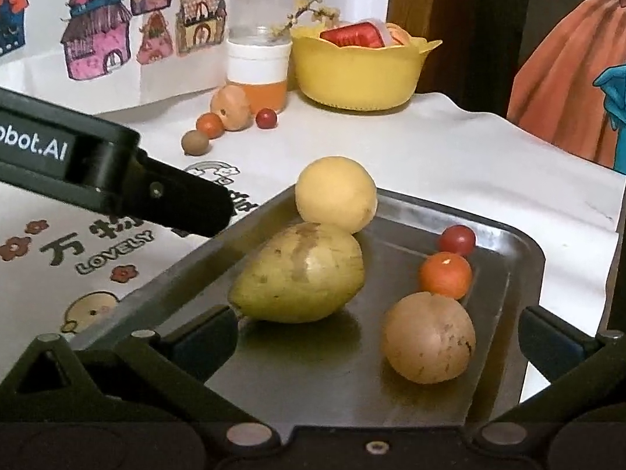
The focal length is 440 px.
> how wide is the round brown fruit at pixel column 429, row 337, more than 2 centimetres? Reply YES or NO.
YES
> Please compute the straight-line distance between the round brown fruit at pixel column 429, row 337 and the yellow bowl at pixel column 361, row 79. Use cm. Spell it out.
forty centimetres
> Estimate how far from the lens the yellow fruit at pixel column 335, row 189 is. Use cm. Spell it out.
twenty-nine centimetres
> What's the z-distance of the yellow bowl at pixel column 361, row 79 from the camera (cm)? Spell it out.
fifty-three centimetres
